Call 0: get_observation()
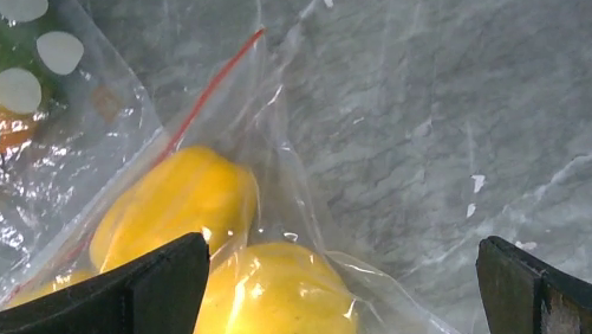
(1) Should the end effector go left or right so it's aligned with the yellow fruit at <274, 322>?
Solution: left
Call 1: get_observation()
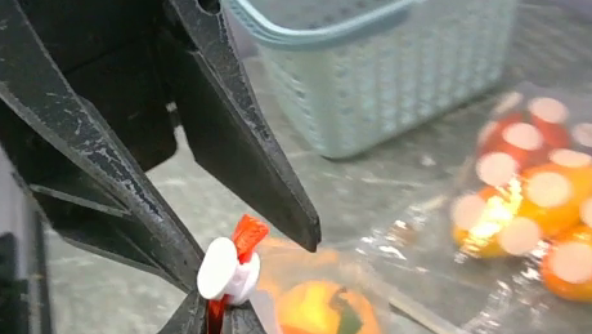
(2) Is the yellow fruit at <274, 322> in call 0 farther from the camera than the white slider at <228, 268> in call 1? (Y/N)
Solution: Y
